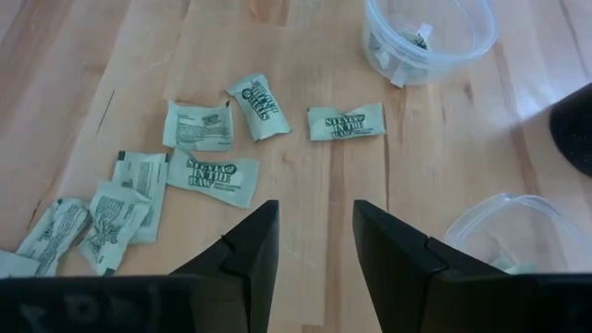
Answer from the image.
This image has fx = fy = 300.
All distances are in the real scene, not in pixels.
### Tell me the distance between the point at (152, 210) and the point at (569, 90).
A string stretched from the point at (152, 210) to the point at (569, 90) would measure 0.388 m.

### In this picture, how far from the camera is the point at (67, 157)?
The distance from the camera to the point at (67, 157) is 0.197 m.

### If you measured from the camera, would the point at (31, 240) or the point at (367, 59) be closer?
Of the point at (367, 59) and the point at (31, 240), the one nearer the lens is the point at (31, 240).

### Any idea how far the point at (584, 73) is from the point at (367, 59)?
A straight line from the point at (584, 73) to the point at (367, 59) would be 0.234 m long.

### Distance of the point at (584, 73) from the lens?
From the lens, the point at (584, 73) is about 0.305 m away.

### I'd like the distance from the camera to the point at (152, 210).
From where the picture was taken, the point at (152, 210) is about 0.191 m away.

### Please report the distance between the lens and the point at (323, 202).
The image puts the point at (323, 202) at a depth of 0.213 m.

